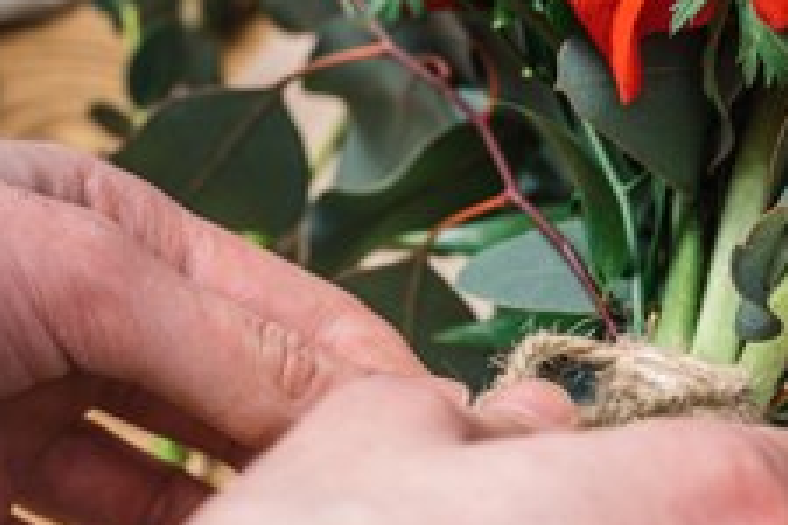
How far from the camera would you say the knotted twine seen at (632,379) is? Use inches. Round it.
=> 19 in
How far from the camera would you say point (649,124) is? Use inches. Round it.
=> 20 in
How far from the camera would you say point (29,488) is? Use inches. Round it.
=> 21 in
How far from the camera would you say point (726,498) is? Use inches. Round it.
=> 17 in
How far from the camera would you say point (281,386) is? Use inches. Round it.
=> 19 in
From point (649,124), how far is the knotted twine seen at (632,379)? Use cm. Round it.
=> 4 cm
